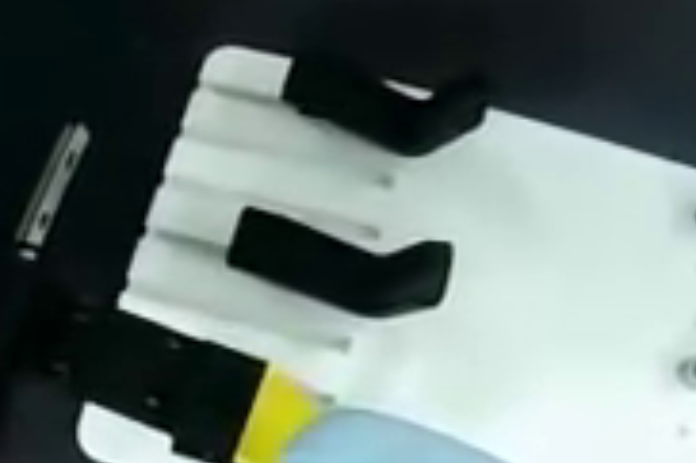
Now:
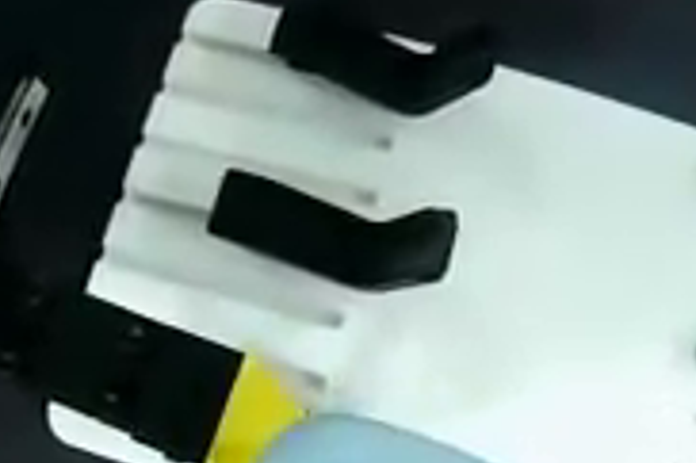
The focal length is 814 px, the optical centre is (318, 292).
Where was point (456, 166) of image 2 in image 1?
[452, 202]
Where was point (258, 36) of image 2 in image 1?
[269, 84]
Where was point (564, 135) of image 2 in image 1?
[552, 172]
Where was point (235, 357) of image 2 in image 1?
[259, 366]
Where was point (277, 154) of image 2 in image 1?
[288, 193]
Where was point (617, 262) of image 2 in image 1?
[602, 288]
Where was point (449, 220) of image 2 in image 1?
[445, 251]
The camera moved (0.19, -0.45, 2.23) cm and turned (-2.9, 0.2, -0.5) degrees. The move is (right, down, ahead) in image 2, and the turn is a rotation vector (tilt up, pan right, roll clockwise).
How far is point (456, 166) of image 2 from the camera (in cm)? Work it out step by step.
Match in image 1: (452, 202)
Lens distortion: small
Corrected for the turn = (452, 202) rotated by (2.9, -0.2, 0.5) degrees = (451, 161)
Parallax in x = 451 − 456 = -5 px, too small to triangulate
Estimated depth ≈ 25.6 cm
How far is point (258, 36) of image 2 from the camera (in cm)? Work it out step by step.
Match in image 1: (269, 84)
Lens distortion: too large to triangulate
Estimated depth ≈ 26.5 cm
